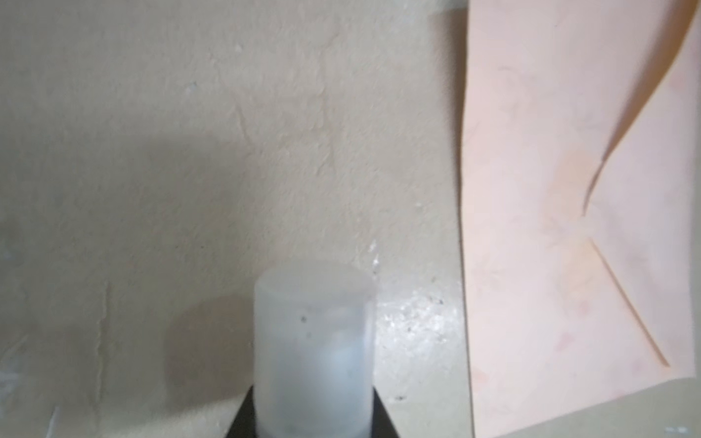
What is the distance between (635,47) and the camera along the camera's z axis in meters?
0.142

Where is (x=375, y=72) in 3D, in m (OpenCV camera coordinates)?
(0.007, -0.045, 0.111)

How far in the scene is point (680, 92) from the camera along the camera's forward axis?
15.2cm

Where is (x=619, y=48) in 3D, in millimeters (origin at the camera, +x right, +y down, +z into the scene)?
(101, -61, 139)

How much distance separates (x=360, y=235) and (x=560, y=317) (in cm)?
9.4

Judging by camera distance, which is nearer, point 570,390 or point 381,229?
point 381,229

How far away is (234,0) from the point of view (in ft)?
0.310

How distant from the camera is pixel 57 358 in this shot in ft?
0.297

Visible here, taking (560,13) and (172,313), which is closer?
(172,313)

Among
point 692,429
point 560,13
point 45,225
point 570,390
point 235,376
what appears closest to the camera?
point 45,225

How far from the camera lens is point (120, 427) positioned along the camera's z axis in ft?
0.325

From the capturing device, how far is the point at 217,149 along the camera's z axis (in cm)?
9.8

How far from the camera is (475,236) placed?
5.12 inches

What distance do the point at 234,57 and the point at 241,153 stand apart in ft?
0.087

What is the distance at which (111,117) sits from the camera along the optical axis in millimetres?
88

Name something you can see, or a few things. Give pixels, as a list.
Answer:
- white translucent glue stick [315, 339]

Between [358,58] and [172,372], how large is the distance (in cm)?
11.3
